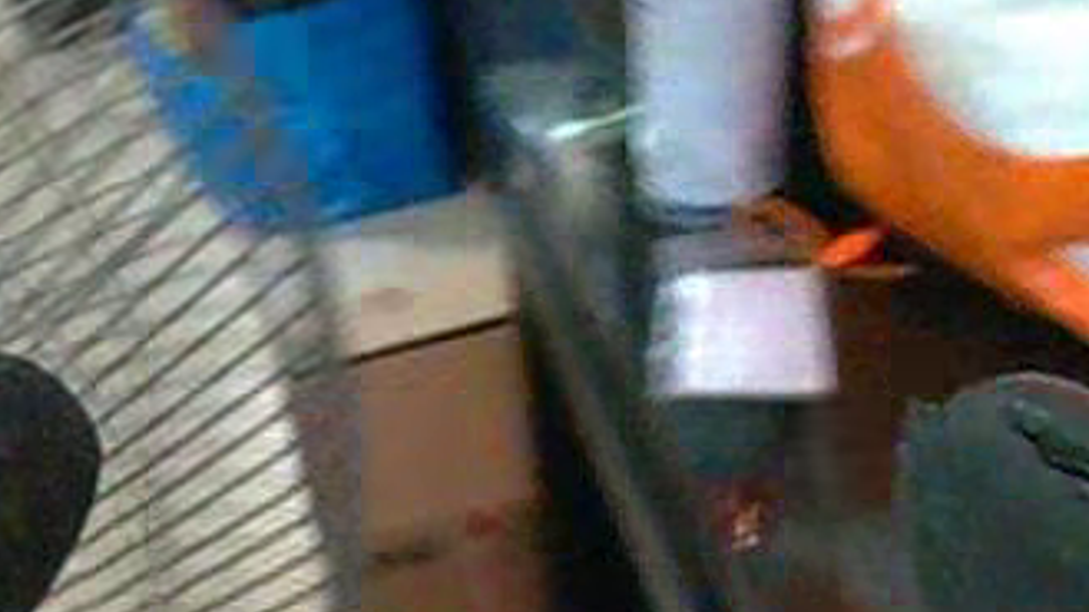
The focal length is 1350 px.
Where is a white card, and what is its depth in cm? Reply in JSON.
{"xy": [739, 332], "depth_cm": 50.6}
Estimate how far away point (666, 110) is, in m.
0.56
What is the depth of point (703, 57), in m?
0.53
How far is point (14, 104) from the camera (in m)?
0.29
